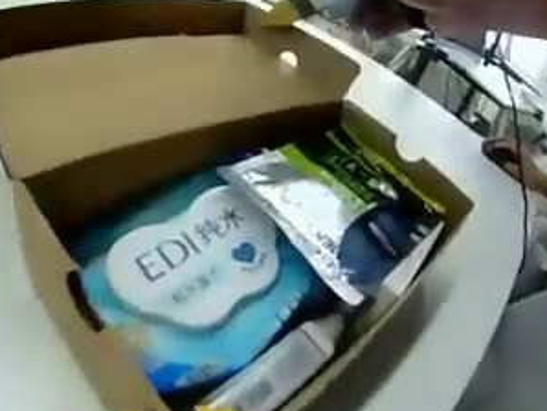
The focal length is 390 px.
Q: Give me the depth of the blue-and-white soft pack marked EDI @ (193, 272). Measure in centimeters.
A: Approx. 21.3 cm
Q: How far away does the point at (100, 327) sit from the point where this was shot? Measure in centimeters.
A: Approx. 12.7 cm
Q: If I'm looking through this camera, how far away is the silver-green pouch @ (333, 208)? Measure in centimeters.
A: Approx. 25.5 cm
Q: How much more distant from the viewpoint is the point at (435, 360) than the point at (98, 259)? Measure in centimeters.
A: Approx. 8.2 cm
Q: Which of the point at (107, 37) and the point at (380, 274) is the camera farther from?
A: The point at (107, 37)
